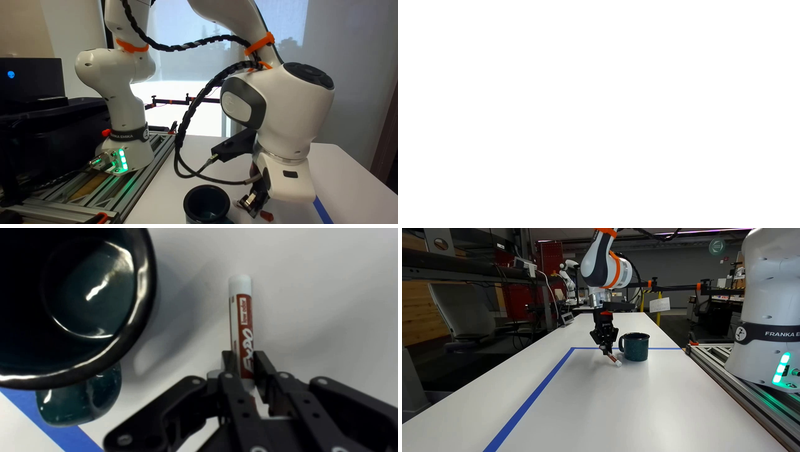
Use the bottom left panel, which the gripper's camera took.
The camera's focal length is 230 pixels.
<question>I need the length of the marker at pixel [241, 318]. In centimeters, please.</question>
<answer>8</answer>
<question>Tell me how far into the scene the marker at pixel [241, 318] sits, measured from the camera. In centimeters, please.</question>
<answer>17</answer>
